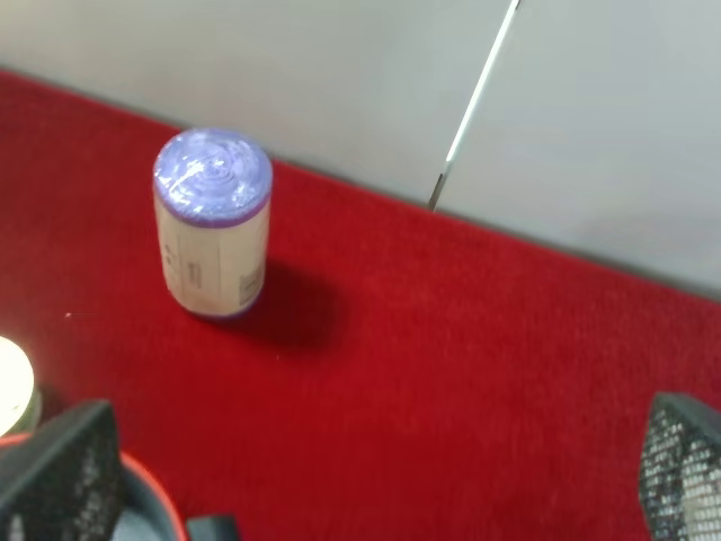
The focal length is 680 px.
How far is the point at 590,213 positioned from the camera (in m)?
0.511

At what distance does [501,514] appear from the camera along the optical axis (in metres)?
0.414

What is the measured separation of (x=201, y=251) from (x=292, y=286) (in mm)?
103

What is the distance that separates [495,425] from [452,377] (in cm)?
4.1

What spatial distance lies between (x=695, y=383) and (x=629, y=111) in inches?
7.98

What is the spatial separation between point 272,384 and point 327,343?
4.7cm

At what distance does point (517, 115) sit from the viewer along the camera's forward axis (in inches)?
17.91

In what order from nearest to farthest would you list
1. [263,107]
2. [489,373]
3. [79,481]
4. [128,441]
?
1. [79,481]
2. [128,441]
3. [489,373]
4. [263,107]

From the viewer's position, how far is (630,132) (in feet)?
1.460

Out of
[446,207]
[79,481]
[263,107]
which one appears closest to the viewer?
[79,481]

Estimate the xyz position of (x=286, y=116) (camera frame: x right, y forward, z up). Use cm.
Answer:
(-5.6, 50.7, 11.5)

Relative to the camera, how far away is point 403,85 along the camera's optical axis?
458 millimetres

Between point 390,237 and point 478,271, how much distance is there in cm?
7.0

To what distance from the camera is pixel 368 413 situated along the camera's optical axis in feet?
1.419

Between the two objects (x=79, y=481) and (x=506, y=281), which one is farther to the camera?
(x=506, y=281)

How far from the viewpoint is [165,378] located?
41.9cm

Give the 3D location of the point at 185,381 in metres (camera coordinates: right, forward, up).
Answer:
(-0.109, 0.421, -0.067)

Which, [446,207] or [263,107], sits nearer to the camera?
[263,107]

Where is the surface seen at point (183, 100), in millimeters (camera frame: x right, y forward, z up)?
(-135, 520, 129)

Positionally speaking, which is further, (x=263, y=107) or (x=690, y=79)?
(x=263, y=107)

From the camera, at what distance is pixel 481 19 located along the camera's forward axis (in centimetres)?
40.8

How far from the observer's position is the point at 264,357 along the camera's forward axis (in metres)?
0.439
